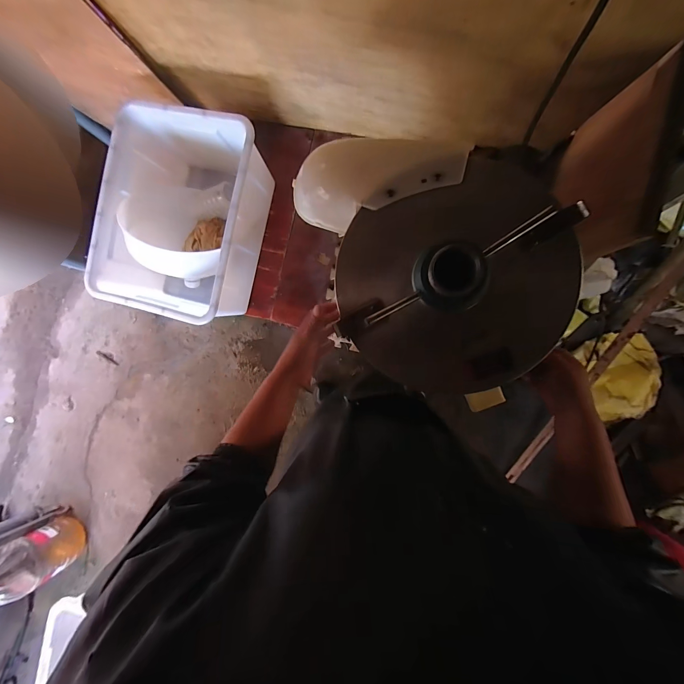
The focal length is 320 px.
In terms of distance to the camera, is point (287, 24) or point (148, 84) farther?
point (148, 84)

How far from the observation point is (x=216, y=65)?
87.5 cm

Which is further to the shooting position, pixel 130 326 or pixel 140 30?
pixel 130 326

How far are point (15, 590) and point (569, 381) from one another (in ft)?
7.11

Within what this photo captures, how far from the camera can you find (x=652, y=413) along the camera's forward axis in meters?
1.19

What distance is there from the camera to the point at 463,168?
1.422 ft

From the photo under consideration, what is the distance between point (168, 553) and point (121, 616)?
4.5 centimetres

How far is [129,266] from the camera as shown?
102.5 centimetres

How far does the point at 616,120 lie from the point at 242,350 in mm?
1461

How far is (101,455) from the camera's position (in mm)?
1637

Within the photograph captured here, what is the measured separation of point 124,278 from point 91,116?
0.63 metres

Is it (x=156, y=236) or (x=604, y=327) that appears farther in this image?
(x=604, y=327)

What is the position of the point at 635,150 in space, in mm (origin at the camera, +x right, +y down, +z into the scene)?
(518, -338, 564)

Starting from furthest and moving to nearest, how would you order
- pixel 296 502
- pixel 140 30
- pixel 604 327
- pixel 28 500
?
1. pixel 28 500
2. pixel 604 327
3. pixel 140 30
4. pixel 296 502

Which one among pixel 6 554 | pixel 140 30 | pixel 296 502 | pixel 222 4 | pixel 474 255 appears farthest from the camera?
pixel 6 554

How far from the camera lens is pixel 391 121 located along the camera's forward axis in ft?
3.02

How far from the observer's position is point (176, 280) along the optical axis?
1161 mm

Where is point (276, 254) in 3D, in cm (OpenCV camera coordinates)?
(-23.1, -31.0, 113.1)

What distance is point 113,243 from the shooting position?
0.97m

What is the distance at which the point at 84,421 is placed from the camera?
5.325 feet

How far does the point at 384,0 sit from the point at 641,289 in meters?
1.12

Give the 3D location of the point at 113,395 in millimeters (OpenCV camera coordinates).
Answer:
(-1142, 268, 1594)

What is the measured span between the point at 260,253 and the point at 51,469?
1.60 m
